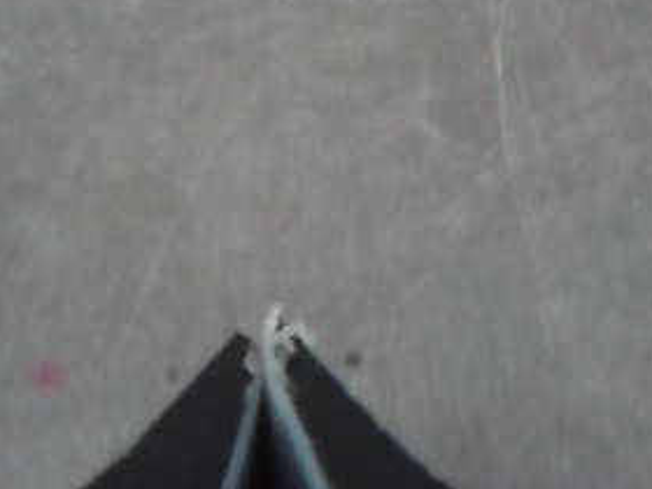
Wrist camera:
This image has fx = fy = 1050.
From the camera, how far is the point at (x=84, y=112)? Estimated at 41.0cm.
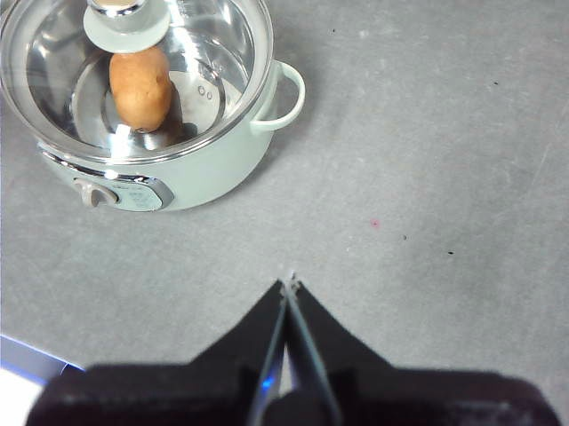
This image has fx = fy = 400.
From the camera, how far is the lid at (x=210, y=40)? Estimated at 44.8cm.
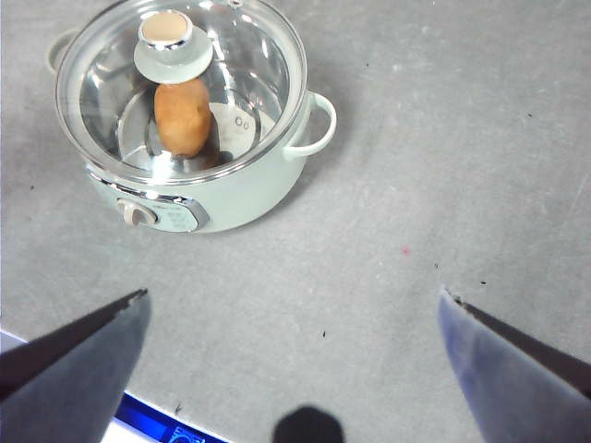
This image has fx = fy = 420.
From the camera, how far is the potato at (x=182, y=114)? Estimated at 42.3cm.
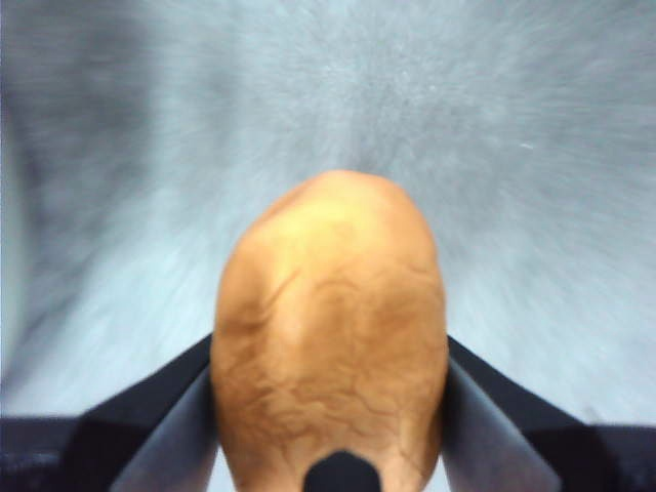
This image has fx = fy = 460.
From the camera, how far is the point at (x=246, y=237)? Estimated at 9.5cm.
